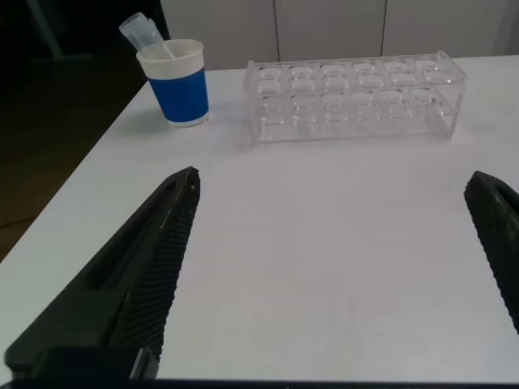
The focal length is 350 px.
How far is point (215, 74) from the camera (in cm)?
58.6
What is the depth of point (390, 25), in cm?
126.9
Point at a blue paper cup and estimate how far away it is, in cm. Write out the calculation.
Location: (174, 75)
Edge pixels: (165, 41), (200, 121)
Size in pixels = √((200 − 165)² + (121 − 41)²) = 87 px
True size ≈ 10.7 cm
Distance = focal length × true size / size in pixels = 350 × 10.7 / 87 = 43.0 cm
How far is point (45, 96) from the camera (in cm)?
239.1
